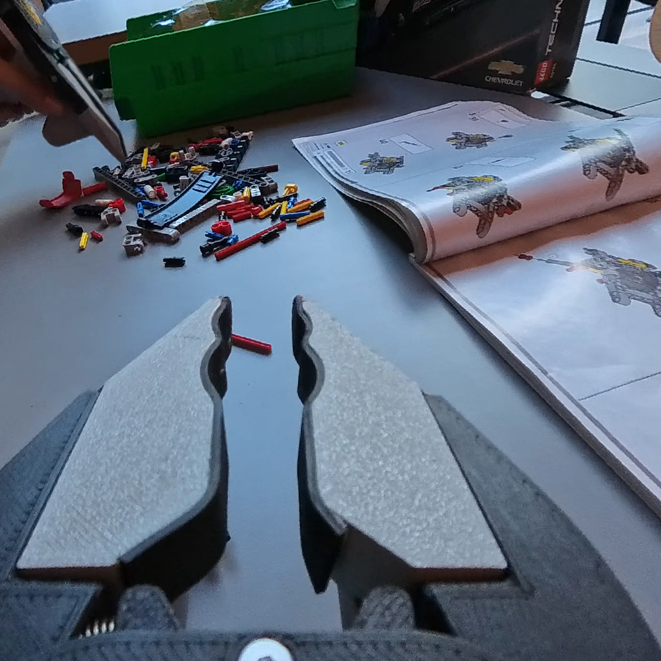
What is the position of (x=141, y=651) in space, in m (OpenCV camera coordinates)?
(-0.021, 0.035, 0.047)

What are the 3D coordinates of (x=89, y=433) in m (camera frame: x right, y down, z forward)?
(-0.044, 0.019, 0.079)

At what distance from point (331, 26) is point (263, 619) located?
1.896 feet

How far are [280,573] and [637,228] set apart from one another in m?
0.290

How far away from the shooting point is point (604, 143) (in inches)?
13.07

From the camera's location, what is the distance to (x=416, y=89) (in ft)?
1.941

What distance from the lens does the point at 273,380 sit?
0.804 ft

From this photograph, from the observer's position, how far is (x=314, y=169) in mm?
445

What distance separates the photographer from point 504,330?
0.841ft

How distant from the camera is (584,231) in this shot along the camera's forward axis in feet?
1.050

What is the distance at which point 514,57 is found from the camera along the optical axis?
0.526m

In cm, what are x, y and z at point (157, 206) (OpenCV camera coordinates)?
(-15.8, -11.1, 40.7)

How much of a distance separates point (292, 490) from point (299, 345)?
95 mm

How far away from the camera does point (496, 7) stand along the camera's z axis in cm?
51.7

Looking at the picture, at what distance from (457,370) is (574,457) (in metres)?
0.061

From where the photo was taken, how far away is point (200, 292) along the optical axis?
0.309 meters
